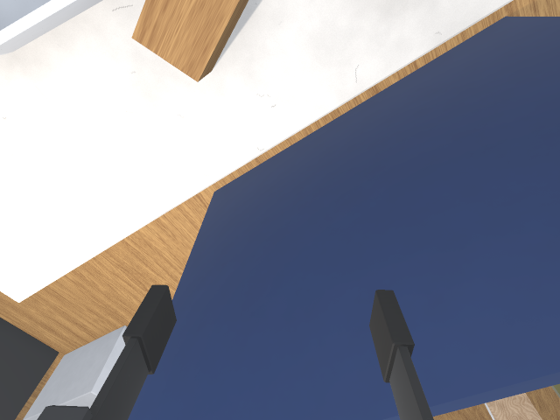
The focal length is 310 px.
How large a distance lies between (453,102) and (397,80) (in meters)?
0.33

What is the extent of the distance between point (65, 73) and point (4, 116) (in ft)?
0.28

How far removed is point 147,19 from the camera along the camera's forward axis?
0.702 ft

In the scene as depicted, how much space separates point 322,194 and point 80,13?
1.754ft

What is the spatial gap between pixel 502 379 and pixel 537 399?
2.47 meters

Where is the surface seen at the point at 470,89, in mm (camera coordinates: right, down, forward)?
(422, -266, 684)

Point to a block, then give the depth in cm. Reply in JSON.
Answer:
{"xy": [188, 31], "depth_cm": 21.8}

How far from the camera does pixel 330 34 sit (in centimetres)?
26.6

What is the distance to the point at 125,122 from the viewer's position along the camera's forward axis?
12.14 inches

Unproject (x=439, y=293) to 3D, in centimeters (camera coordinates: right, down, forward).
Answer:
(19.3, 10.1, 37.2)

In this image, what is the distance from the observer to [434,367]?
316 millimetres

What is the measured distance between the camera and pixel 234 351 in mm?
493

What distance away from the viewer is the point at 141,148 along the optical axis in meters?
0.32

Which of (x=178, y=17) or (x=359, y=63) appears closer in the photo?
(x=178, y=17)

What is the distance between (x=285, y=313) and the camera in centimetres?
49.1

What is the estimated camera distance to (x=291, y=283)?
53.6 centimetres

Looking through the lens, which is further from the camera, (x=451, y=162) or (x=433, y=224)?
(x=451, y=162)

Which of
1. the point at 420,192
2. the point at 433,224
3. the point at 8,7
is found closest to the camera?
the point at 8,7
